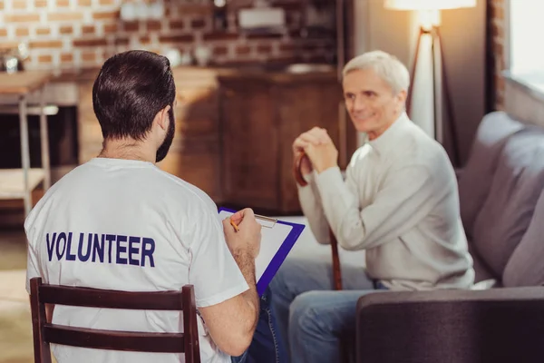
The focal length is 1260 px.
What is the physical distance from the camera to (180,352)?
92.9 inches

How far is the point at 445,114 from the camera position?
6.26 m

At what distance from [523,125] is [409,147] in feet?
3.51

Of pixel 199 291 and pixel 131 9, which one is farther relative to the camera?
pixel 131 9

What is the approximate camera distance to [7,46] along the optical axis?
865cm

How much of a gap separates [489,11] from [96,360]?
409cm

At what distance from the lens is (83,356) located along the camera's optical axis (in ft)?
8.06

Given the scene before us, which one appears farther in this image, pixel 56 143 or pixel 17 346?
pixel 56 143

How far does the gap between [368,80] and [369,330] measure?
0.99m

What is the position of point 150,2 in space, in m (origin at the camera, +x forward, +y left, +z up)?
(8.69, 0.83, 1.23)

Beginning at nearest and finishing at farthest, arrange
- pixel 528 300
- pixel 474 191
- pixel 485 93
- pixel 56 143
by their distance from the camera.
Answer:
pixel 528 300
pixel 474 191
pixel 485 93
pixel 56 143

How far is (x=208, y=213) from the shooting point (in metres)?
2.39

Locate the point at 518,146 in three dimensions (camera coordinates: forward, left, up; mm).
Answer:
(4302, -838, 119)

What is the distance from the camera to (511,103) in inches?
217

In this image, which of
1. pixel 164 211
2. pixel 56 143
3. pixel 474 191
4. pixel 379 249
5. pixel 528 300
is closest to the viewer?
pixel 164 211

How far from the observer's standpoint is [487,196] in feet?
14.9

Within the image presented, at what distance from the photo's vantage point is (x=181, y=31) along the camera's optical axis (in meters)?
8.77

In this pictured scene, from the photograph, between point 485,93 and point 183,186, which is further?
point 485,93

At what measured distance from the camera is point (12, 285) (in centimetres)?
627

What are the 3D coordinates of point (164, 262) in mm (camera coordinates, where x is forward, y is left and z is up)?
(2359, 201, -152)

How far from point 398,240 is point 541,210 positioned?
43 centimetres

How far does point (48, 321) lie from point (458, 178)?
2649mm

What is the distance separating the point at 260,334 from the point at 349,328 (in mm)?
480
